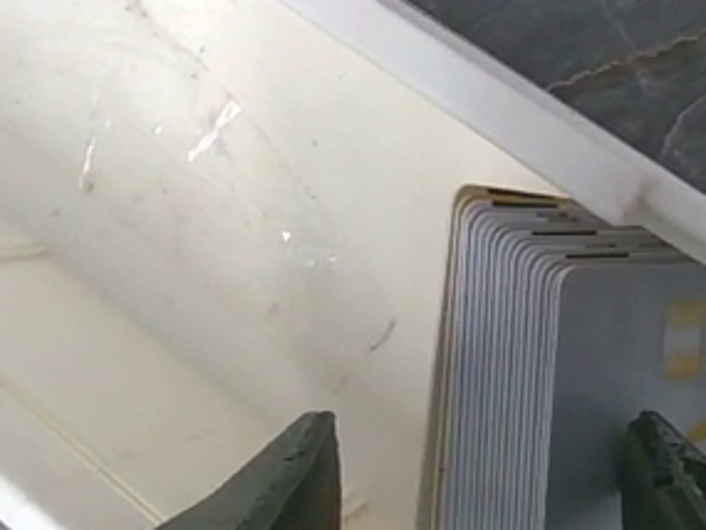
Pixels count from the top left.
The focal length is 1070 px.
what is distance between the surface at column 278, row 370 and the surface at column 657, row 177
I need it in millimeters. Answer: 104 millimeters.
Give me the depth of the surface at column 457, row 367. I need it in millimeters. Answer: 131 millimeters.
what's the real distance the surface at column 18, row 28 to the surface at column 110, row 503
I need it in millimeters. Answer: 111 millimeters.
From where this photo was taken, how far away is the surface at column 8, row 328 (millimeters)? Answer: 203 millimeters.
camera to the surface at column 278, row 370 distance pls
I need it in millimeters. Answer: 213 millimeters.
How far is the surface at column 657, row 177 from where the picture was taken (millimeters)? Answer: 129 millimeters.
